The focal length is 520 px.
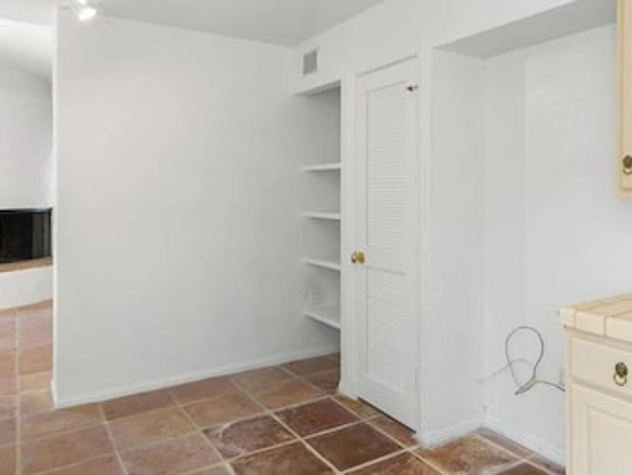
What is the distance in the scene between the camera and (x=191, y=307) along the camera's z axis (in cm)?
382

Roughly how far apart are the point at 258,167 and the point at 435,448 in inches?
90.2

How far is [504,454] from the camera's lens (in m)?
2.60

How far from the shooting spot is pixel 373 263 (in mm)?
3160

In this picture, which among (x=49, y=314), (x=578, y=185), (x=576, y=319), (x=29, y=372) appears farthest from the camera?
(x=49, y=314)

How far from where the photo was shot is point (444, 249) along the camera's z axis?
270 centimetres

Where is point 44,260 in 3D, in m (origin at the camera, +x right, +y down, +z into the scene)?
(-3.30, 0.25, 6.90)

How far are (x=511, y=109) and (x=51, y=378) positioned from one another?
357 centimetres

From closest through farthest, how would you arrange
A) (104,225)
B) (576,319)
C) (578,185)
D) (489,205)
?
(576,319) < (578,185) < (489,205) < (104,225)

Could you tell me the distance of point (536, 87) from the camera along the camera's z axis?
245 centimetres

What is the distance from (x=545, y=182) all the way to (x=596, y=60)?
0.60 m

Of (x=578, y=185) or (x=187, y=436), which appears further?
(x=187, y=436)

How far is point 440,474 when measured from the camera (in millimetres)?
2470

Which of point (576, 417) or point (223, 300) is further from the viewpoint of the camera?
point (223, 300)

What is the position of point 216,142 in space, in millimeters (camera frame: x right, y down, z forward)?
(-695, -695, 3813)

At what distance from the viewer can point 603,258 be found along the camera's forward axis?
2.21m

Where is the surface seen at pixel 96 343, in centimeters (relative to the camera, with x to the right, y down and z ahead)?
(-137, 66, 356)

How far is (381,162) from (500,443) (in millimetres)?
1640

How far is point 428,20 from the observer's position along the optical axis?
8.45 feet

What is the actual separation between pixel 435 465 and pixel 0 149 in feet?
20.0

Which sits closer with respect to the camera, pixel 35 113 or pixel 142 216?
pixel 142 216

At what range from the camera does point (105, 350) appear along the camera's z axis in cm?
359

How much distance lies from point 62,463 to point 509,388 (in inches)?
89.3
